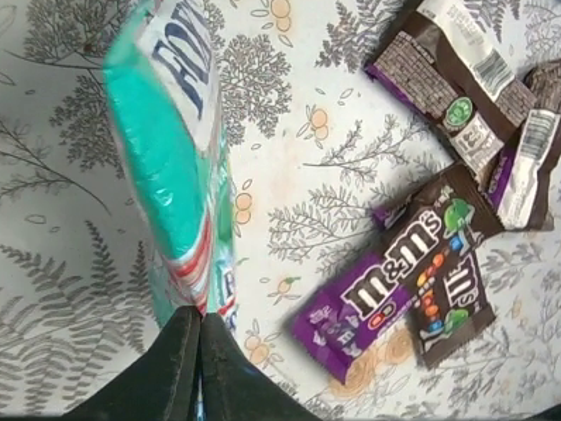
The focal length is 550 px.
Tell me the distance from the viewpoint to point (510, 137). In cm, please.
38.1 centimetres.
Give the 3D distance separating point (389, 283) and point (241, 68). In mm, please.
149 millimetres.
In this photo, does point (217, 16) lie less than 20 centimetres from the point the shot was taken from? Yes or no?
No.
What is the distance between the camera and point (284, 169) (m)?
0.298 metres.
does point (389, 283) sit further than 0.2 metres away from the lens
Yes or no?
Yes.
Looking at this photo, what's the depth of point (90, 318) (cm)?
25.2 centimetres.
